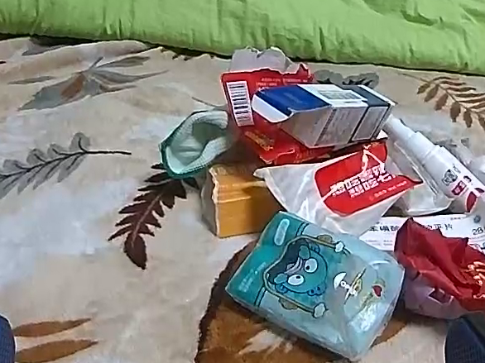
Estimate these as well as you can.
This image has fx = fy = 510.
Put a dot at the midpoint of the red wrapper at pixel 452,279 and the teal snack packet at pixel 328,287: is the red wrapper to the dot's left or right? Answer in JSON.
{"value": "right"}
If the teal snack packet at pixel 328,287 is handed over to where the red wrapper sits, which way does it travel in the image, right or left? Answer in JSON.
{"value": "right"}
